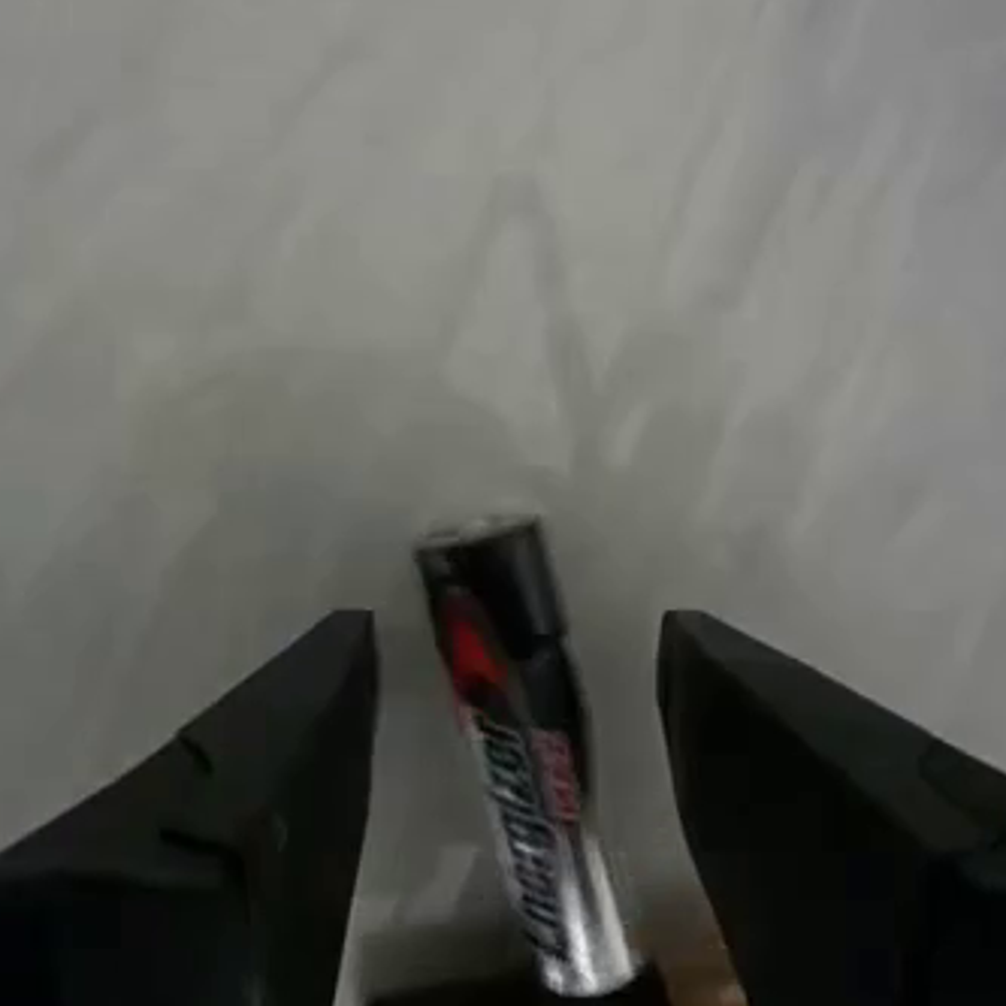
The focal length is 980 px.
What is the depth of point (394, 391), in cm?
11.0
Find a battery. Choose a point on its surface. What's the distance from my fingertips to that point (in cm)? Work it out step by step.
Where the fingertips would meet: at (508, 658), depth ≈ 11.0 cm
Battery: at (509, 750), depth ≈ 9.9 cm
Ahead = object depth - fingertip depth = 9.9 - 11.0 = -1.1 cm
Right of the fingertips ≈ -0.1 cm
Down from the fingertips ≈ 0.8 cm
Straight-line distance = √(ahead² + right² + down²) = √((-1.1)² + (-0.1)² + 0.8²) = 1.4 cm
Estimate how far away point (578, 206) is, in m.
0.112
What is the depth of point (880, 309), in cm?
11.7
